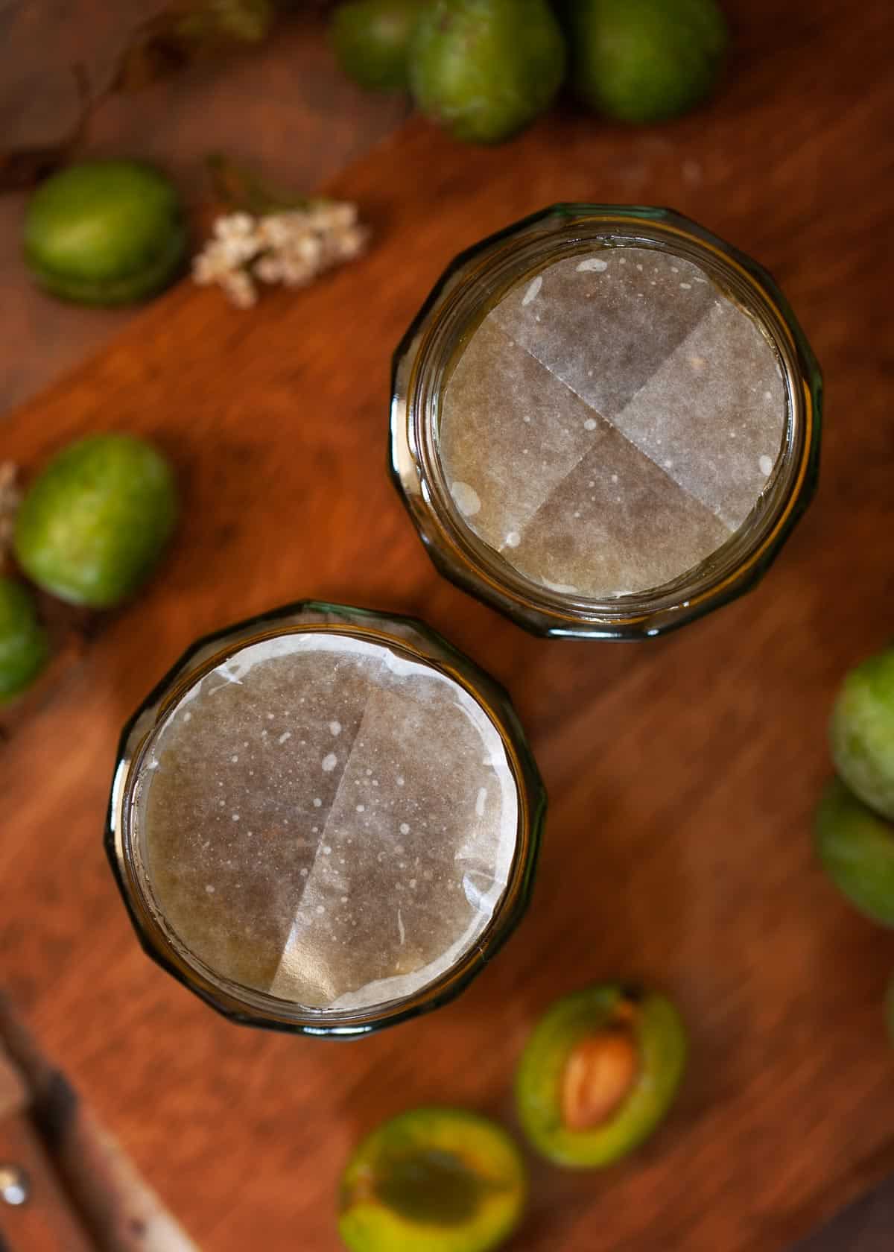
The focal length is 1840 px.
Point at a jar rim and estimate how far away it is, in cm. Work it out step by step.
Pixel: (158, 718)
Edge pixels: (165, 969), (474, 665)
Size in pixels = sqrt((474 - 165)^2 + (969 - 665)^2) = 433 px
Actual size: about 8.1 cm
Distance = focal length * actual size / size in pixels = 1840 * 8.1 / 433 = 34.4 cm
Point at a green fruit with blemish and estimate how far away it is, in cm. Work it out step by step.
Pixel: (600, 1075)
Edge pixels: (544, 1156), (655, 993)
Size in pixels = sqrt((655 - 544)^2 + (1156 - 993)^2) = 197 px
Actual size: about 4.1 cm
Distance = focal length * actual size / size in pixels = 1840 * 4.1 / 197 = 38.3 cm
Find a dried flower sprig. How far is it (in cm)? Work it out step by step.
Pixel: (278, 248)
Edge pixels: (193, 270), (363, 226)
Size in pixels = sqrt((363 - 193)^2 + (270 - 226)^2) = 176 px
Actual size: about 3.7 cm
Distance = focal length * actual size / size in pixels = 1840 * 3.7 / 176 = 38.7 cm
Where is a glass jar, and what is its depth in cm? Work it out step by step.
Pixel: (323, 819)
Edge pixels: (117, 879), (533, 762)
Size in pixels = sqrt((533 - 117)^2 + (879 - 762)^2) = 432 px
Actual size: about 7.9 cm
Distance = focal length * actual size / size in pixels = 1840 * 7.9 / 432 = 33.6 cm
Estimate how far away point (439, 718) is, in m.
0.337
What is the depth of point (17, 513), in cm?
38.9
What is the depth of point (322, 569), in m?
0.386
